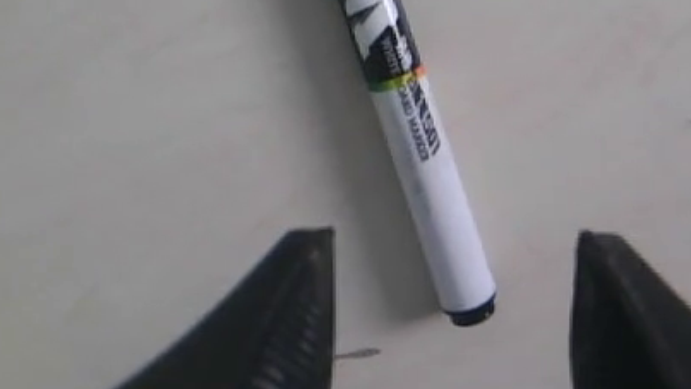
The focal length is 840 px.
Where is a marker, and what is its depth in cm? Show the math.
Position in the image: (390, 50)
Edges: (360, 62), (415, 43)
Apparent size = √((415 − 360)² + (62 − 43)²) = 58 px
True size ≈ 1.5 cm
Distance = focal length × true size ÷ apparent size = 840 × 1.5 ÷ 58 = 21.7 cm
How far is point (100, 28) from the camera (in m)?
0.206
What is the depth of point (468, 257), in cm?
22.3
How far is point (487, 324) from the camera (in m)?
0.241
